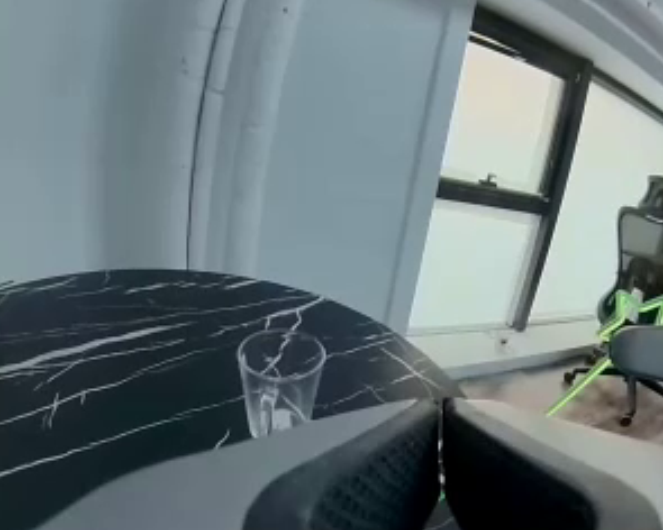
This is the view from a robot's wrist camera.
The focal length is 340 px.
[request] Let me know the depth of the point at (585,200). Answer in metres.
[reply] 1.80
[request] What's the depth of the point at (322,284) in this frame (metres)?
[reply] 1.36
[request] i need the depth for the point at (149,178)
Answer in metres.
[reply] 1.09
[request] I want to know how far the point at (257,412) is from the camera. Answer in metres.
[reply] 0.32
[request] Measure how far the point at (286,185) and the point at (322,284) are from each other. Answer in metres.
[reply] 0.41
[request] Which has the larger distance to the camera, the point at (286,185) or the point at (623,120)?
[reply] point at (623,120)
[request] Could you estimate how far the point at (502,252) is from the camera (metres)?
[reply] 1.84
